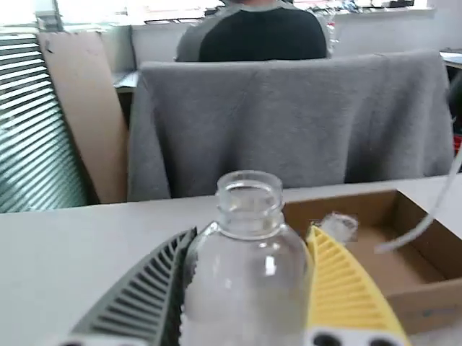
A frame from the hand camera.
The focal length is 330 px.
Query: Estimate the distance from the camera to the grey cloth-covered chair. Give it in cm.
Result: 47.4 centimeters
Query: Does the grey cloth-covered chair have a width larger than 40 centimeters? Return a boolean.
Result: False
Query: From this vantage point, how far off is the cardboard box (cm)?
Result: 36.0 centimeters
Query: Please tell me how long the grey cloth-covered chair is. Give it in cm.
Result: 49.5 centimeters
